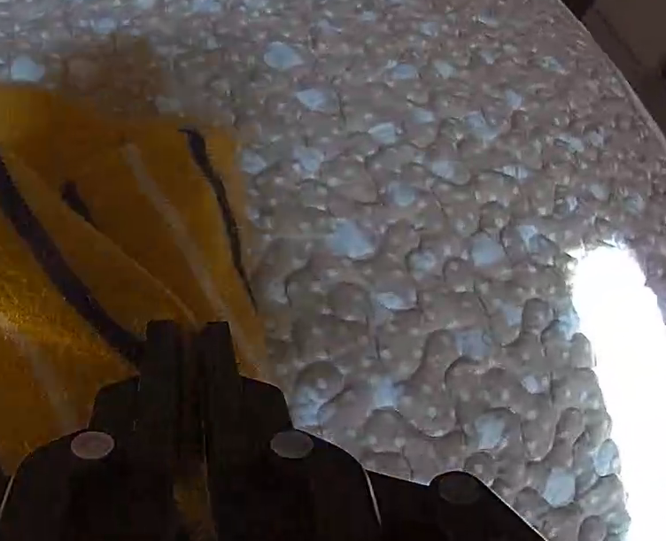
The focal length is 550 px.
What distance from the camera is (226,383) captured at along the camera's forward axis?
9.4 cm

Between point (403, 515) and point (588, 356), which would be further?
point (588, 356)

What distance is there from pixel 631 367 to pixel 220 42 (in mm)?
223

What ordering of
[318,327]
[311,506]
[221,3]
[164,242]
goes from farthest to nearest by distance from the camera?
1. [221,3]
2. [318,327]
3. [164,242]
4. [311,506]

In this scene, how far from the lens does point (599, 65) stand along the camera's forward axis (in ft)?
0.998

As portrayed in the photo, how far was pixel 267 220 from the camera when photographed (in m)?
0.183

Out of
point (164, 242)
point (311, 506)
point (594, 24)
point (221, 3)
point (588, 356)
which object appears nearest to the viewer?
point (311, 506)

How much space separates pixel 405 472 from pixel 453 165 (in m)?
0.123

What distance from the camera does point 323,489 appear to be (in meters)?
0.072

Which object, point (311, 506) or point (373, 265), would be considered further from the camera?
point (373, 265)

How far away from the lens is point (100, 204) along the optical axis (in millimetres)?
136

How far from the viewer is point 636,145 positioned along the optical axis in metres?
0.276

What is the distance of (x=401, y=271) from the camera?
7.45 inches

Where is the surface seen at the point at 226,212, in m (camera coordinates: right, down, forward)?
(-0.031, -0.017, 0.156)

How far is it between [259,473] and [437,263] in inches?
5.18

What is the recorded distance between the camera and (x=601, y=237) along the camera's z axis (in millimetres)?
229

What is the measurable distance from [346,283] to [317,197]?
0.034m

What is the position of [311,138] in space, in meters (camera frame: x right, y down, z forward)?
(-0.008, -0.050, 0.205)

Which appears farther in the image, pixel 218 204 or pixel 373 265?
pixel 373 265

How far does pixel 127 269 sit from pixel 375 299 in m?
0.086

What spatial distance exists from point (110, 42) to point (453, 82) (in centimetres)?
15.8

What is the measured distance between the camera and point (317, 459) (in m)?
0.078

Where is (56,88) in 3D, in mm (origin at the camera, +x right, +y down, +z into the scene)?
(-104, -70, 181)
